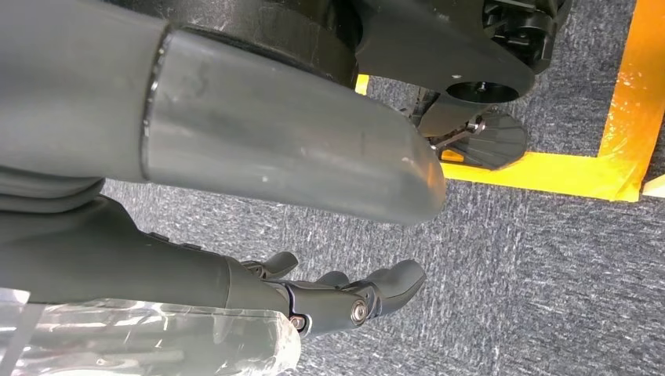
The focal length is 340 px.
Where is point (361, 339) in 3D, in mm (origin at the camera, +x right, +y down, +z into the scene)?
(60, 298, 681)

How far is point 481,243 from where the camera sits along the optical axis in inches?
22.83

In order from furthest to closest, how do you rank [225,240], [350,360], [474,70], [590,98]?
[225,240], [350,360], [590,98], [474,70]

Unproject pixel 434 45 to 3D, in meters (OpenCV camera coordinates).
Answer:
(0.054, -0.078, 0.178)

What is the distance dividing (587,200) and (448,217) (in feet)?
0.684

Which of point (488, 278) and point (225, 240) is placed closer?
point (488, 278)

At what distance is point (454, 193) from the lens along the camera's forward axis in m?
0.611

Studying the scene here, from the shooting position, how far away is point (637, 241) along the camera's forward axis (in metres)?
0.471

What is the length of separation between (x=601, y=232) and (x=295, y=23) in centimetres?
56.8

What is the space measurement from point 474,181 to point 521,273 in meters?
0.169

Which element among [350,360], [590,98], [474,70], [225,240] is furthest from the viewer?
[225,240]

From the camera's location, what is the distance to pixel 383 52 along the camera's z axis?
194 mm

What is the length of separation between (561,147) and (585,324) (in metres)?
0.269

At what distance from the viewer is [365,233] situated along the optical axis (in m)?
0.703

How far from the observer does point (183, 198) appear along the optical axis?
1.035 m

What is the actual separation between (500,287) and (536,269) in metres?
0.063

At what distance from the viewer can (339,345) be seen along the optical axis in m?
0.705

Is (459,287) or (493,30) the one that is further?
(459,287)

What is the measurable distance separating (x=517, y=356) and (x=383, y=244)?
0.290 meters

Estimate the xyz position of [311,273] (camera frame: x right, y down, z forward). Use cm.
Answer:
(-4.4, 18.3, 76.2)

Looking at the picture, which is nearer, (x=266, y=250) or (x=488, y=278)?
(x=488, y=278)

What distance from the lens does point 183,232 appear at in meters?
1.019

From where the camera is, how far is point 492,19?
21.2cm
